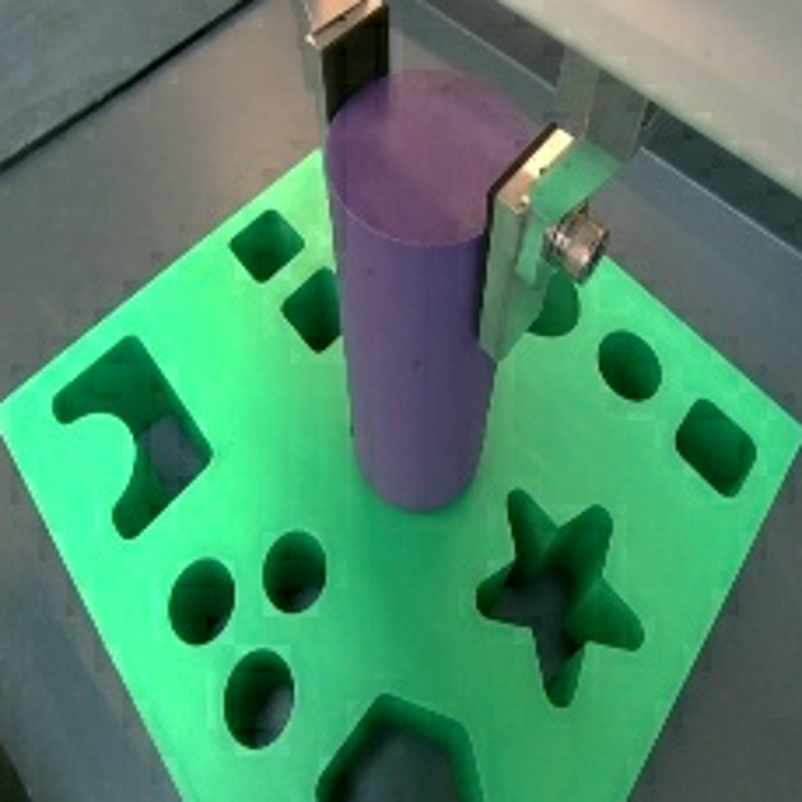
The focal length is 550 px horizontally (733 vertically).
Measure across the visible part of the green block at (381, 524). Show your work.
Actual size: about 25.2 cm
Edge pixels: (53, 363), (684, 674)
Size in pixels = sqrt((684 - 53)^2 + (674 - 363)^2) = 703 px
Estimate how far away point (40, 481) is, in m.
0.201
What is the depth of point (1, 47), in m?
0.338
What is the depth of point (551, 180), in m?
0.109
